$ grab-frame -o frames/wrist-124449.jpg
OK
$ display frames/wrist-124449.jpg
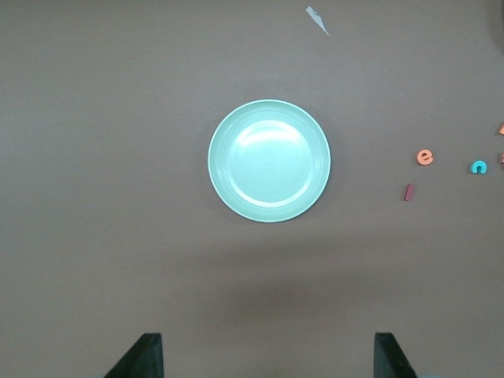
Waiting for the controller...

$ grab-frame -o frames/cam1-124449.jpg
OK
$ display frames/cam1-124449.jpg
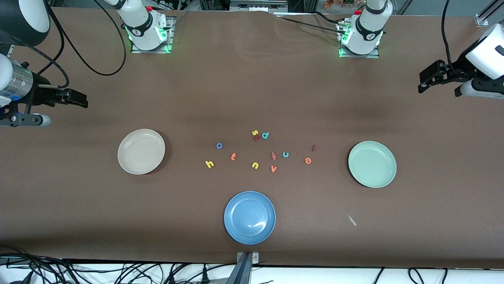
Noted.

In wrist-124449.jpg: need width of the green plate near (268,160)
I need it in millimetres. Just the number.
199
